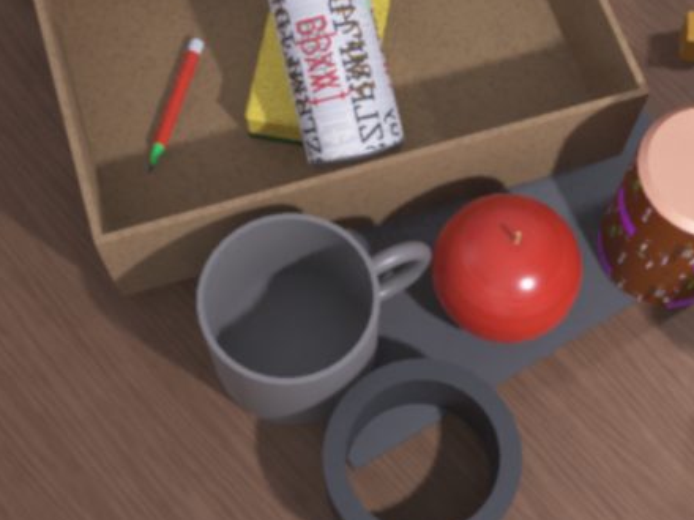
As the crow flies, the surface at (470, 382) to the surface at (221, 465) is fourteen centimetres.
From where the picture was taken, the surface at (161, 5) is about seventy-three centimetres away.
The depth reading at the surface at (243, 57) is seventy-one centimetres.
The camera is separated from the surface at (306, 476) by sixty-three centimetres.
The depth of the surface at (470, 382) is fifty-nine centimetres.
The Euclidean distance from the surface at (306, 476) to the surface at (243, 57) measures twenty-five centimetres.
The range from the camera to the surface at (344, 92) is sixty-one centimetres.
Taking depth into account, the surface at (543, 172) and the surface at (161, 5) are twenty-five centimetres apart.
